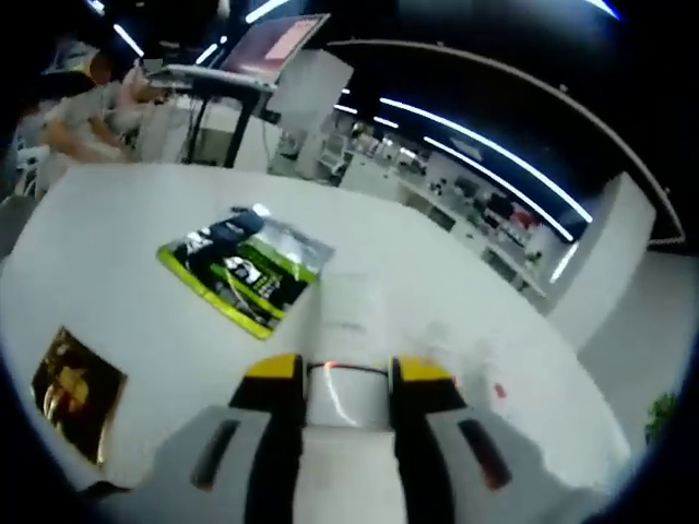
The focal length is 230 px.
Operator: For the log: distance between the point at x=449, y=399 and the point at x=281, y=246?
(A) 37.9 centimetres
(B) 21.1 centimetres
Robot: B
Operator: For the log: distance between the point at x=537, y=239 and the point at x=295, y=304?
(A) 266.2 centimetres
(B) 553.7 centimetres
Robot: B
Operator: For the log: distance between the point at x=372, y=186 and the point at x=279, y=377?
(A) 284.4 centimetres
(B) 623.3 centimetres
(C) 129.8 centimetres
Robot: A
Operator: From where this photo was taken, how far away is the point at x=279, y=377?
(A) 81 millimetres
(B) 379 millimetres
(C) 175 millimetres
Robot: A
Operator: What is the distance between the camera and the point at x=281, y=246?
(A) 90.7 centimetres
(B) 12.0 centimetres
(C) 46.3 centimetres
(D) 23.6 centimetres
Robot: D
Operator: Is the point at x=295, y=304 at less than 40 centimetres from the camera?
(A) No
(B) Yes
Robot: B
